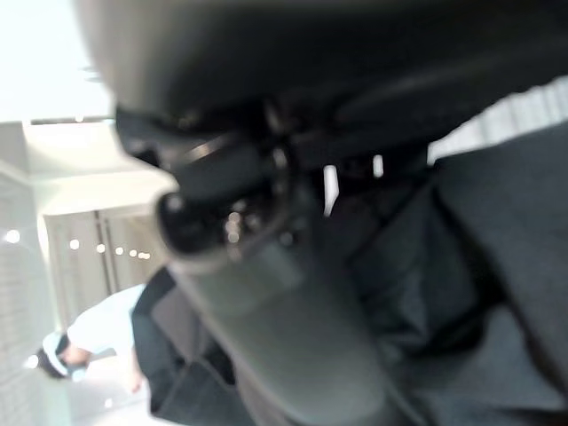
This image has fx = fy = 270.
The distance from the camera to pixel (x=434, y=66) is 2.1 inches.
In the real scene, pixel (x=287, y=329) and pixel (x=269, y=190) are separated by 1.6 inches, point to point.
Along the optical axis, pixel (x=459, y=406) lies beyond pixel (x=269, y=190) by 1.1 inches.
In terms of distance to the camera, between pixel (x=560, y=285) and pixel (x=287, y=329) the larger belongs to pixel (x=560, y=285).
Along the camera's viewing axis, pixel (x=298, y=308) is 3.1 inches out.
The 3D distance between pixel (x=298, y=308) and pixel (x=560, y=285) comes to 4.1 inches.
